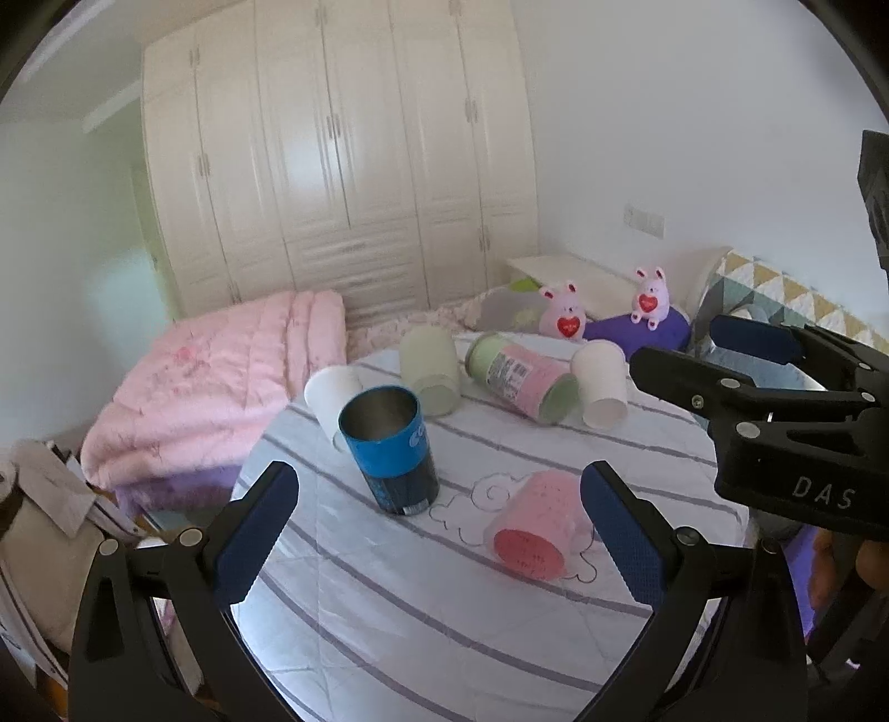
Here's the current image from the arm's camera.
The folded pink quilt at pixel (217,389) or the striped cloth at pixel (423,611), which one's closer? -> The striped cloth is closer.
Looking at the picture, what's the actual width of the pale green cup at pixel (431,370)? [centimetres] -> Looks like 7.1 centimetres.
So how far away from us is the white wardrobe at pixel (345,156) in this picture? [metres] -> Somewhere near 1.616 metres.
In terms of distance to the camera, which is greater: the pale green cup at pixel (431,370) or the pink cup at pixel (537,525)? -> the pale green cup
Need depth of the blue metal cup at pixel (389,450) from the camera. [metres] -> Roughly 0.244 metres.
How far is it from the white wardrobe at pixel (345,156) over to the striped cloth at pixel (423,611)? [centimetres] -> Looks like 201.9 centimetres.
